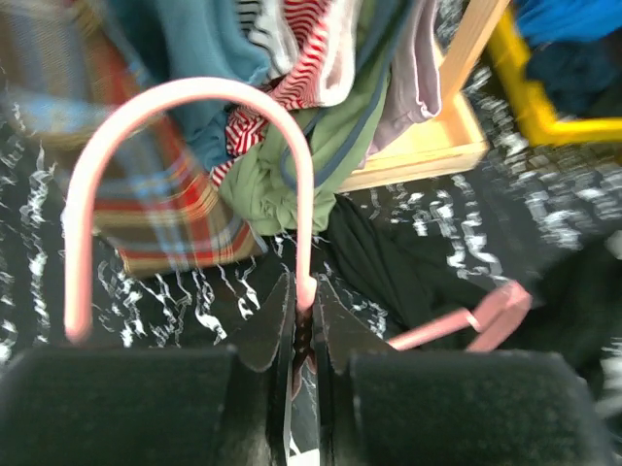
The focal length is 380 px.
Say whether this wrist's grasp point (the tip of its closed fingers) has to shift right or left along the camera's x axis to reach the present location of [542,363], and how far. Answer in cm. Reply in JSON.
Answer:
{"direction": "right", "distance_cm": 2.3}

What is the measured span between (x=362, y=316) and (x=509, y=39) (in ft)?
2.354

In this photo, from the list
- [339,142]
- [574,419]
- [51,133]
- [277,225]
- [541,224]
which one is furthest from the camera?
[541,224]

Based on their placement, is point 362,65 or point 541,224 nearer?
point 362,65

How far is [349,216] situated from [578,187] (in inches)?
15.19

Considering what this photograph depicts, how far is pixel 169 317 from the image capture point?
1.571 ft

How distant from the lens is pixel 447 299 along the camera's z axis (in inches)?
20.07

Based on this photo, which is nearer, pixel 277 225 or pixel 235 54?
pixel 235 54

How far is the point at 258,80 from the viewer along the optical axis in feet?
1.171

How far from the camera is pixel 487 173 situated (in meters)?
0.594

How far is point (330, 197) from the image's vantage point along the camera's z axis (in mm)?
463

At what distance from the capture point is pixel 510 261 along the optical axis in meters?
0.538

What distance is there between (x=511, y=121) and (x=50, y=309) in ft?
2.453

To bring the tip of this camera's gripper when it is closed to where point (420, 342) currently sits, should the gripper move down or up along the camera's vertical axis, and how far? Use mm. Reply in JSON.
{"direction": "down", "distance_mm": 112}

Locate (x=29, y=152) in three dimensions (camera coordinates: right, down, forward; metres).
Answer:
(-0.423, -0.125, 0.561)

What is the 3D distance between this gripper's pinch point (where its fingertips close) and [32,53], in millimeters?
175

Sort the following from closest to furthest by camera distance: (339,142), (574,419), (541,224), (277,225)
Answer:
(574,419) → (339,142) → (277,225) → (541,224)

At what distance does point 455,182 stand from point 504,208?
83mm

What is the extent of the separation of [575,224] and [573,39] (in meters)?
0.277

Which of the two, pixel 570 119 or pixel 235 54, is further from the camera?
pixel 570 119

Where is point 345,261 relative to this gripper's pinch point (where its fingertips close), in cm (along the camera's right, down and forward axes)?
(4.7, 1.5, 37.1)

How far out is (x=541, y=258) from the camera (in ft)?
1.781

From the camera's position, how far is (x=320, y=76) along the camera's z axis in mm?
312

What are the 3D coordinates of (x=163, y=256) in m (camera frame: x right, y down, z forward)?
(-0.159, 0.022, 0.404)

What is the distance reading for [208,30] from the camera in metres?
0.287

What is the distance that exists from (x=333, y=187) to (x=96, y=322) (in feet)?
1.116

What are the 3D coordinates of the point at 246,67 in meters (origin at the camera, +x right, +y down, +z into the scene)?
(-0.060, -0.154, 0.343)
